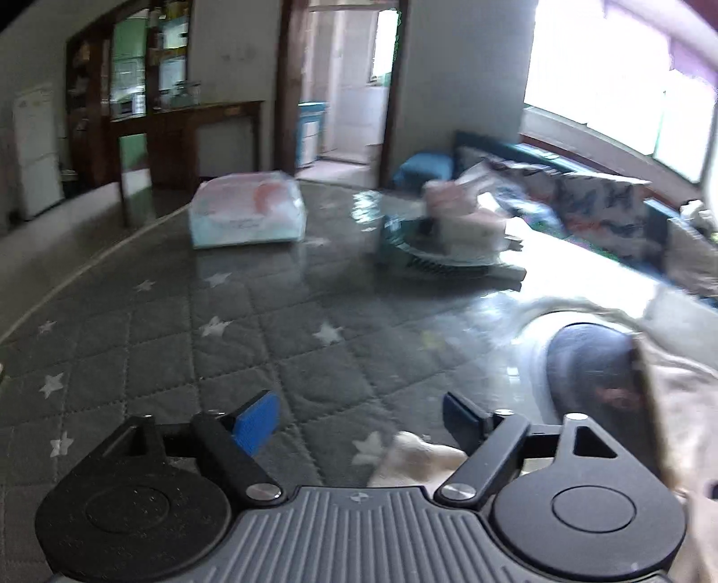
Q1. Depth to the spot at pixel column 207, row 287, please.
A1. roughly 28.0 cm

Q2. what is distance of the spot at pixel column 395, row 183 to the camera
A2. roughly 122.0 cm

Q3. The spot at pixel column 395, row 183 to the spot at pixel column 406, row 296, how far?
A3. roughly 104.9 cm

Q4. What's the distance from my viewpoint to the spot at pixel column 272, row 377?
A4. roughly 21.0 cm

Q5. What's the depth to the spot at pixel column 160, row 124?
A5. roughly 152.0 cm

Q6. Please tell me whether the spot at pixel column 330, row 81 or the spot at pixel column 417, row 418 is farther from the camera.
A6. the spot at pixel column 330, row 81

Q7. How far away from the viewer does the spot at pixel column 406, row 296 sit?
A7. roughly 29.8 cm

